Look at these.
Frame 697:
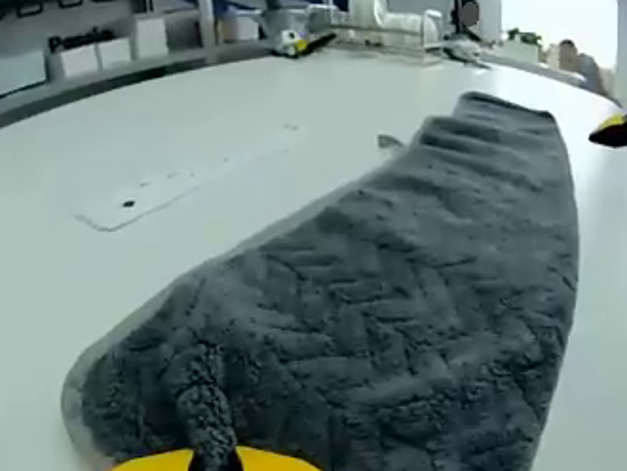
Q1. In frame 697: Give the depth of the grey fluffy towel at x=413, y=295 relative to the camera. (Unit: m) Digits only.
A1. 0.181

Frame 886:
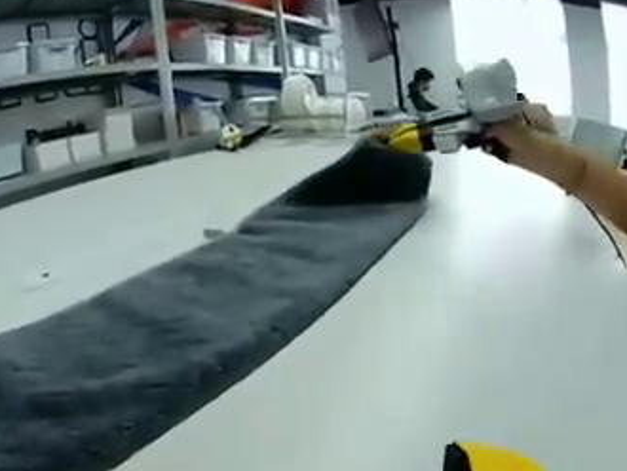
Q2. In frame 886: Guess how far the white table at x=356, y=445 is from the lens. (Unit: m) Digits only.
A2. 0.180

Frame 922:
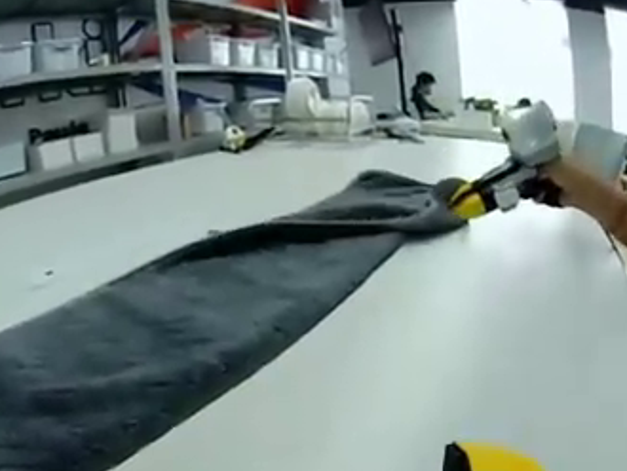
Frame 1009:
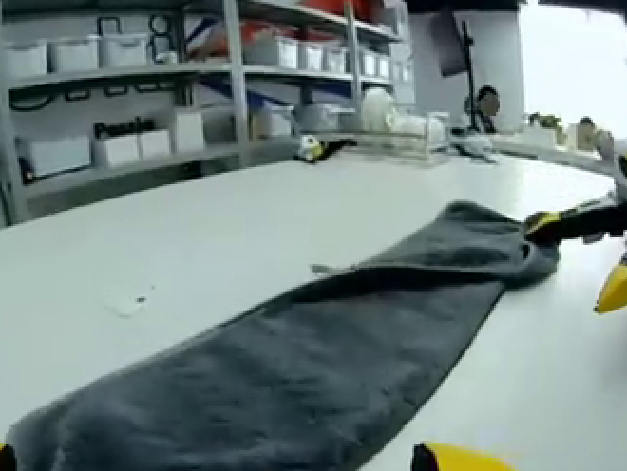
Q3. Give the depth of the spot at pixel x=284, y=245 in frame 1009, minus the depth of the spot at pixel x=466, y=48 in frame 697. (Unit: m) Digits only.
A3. -0.909

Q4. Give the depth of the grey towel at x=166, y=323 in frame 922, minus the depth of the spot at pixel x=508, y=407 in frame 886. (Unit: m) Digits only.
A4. 0.072

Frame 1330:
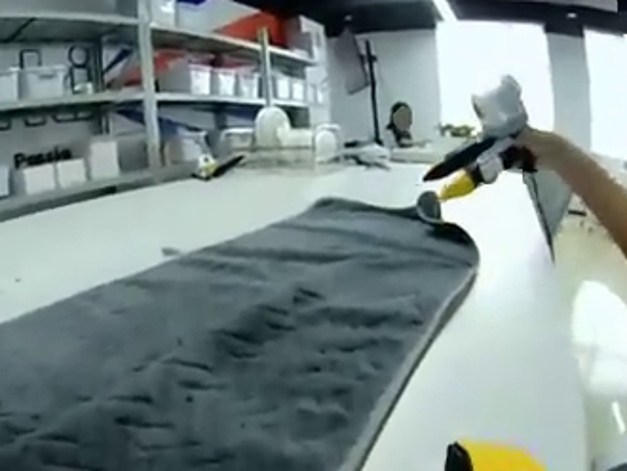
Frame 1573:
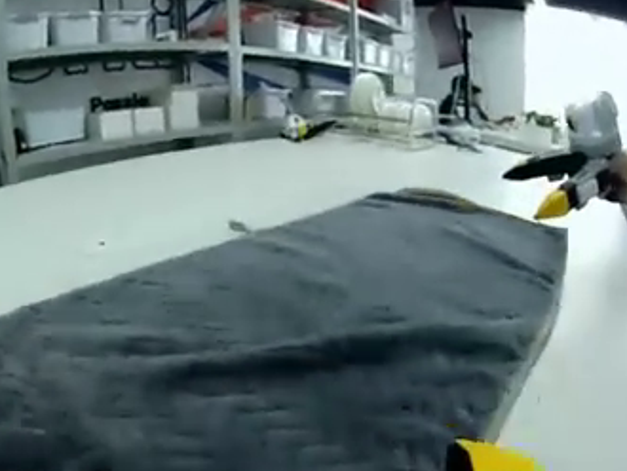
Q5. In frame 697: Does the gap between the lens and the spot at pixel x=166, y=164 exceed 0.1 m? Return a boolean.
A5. true

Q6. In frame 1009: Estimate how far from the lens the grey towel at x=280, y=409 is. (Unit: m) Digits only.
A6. 0.240

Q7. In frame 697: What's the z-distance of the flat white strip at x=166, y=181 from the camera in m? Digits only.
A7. 0.315

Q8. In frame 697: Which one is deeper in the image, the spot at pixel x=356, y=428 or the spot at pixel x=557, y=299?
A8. spot at pixel x=557, y=299

